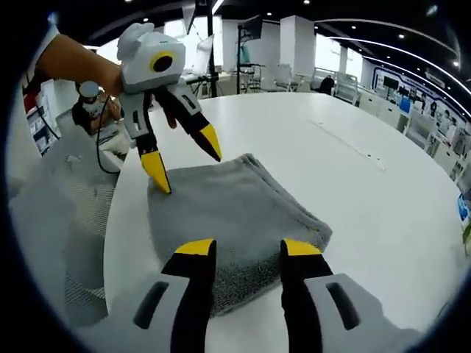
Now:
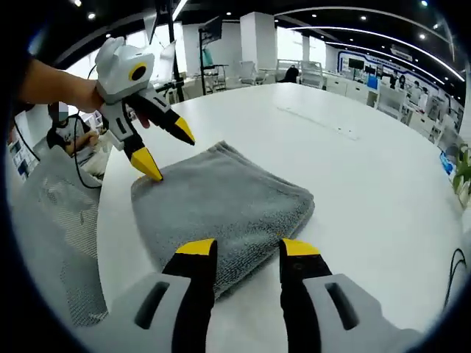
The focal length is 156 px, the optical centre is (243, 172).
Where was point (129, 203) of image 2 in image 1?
[145, 197]
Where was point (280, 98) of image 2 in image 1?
[313, 111]
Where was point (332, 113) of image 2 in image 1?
[363, 136]
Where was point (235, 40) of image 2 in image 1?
[273, 42]
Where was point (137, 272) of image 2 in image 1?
[142, 269]
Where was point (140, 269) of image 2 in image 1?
[146, 267]
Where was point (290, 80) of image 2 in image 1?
[325, 91]
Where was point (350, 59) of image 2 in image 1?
[385, 77]
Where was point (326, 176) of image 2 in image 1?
[346, 208]
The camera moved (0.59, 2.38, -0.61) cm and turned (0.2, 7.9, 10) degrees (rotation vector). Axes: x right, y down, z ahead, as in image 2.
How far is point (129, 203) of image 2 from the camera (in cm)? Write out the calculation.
Same point in image 1: (145, 197)
Lens distortion: too large to triangulate
Depth by eye ~ 20.9 cm
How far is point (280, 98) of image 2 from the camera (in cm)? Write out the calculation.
Same point in image 1: (313, 111)
Lens distortion: too large to triangulate
Depth by eye ~ 60.9 cm
